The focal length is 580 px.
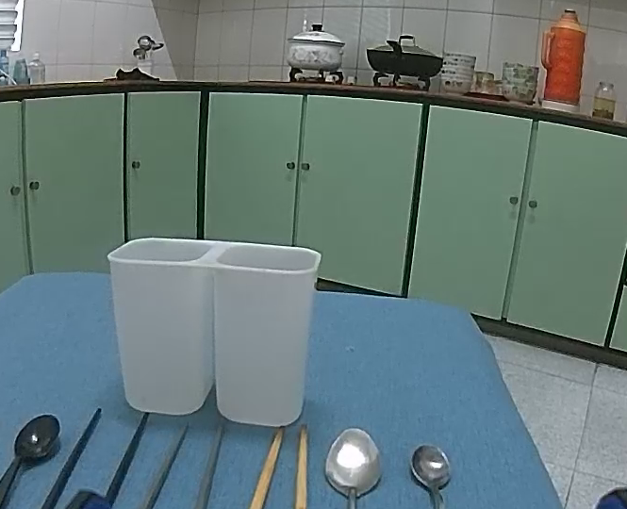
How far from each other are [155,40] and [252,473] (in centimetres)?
270.1

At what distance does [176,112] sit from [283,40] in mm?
768

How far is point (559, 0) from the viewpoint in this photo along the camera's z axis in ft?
6.632

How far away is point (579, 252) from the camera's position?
1705 mm

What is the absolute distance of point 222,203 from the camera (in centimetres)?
237.3

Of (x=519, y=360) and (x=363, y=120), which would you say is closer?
(x=519, y=360)

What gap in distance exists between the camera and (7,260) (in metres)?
1.616

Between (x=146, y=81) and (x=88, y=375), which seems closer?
(x=88, y=375)

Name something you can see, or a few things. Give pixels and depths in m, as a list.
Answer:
- white two-compartment plastic holder (216, 331): 0.406 m

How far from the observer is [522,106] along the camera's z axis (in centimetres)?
170.6

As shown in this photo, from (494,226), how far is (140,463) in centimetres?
164.7

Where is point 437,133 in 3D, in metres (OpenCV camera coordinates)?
(0.402, -0.409, 1.870)

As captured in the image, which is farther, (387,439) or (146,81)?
(146,81)

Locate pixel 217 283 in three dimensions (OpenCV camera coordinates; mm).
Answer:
(-66, 19, 392)

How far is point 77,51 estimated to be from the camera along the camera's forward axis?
7.483 feet

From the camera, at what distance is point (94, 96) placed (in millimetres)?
1811

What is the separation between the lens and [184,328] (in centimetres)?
40.7

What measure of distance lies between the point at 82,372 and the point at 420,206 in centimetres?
160.4
